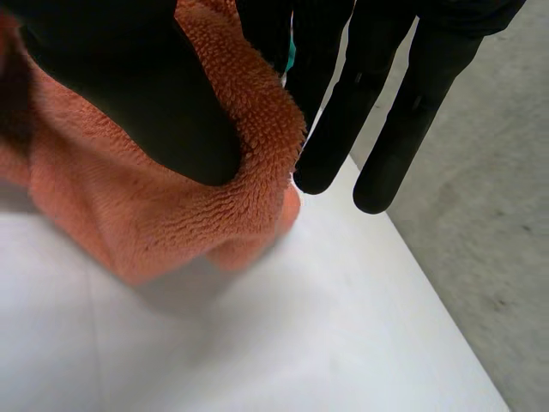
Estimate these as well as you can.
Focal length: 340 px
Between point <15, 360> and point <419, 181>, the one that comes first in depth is point <15, 360>.
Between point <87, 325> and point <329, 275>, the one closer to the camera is point <87, 325>.
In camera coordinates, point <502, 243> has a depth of 519 millimetres.
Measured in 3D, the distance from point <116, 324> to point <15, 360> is 50 millimetres.
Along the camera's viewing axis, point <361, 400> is 296 millimetres out.
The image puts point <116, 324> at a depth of 202 millimetres.
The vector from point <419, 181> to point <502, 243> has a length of 166 millimetres.
